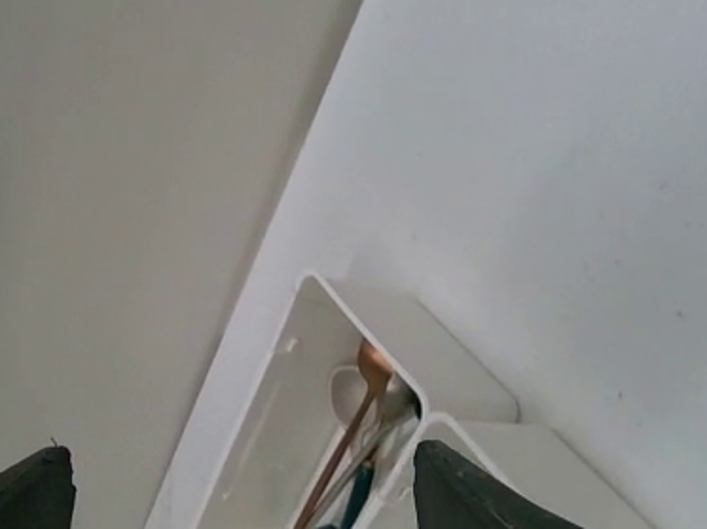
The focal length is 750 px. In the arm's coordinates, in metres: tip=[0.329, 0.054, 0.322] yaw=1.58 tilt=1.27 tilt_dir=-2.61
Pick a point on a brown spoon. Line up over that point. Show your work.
Brown spoon: pixel (376, 385)
Where the gripper would land: right of the image
Offset right in the image ~ -0.260 m
Offset up in the image ~ 0.038 m
Image right, in the arm's axes = (cos(yaw), sin(yaw)) = (cos(1.58), sin(1.58)) = (-0.009, 1.000)
Image up, in the arm's axes = (-sin(yaw), cos(yaw)) = (-1.000, -0.009)
Move = offset right * image right + offset up * image up = -0.260 * (-0.009, 1.000) + 0.038 * (-1.000, -0.009) = (-0.036, -0.260) m
New position = tip + move = (0.329, 0.054) + (-0.036, -0.260) = (0.293, -0.206) m
Distance to move = sqrt((-0.036)**2 + (-0.260)**2) = 0.262 m
Lined up already (within 0.02 m)? 0.262 >= 0.02, so no
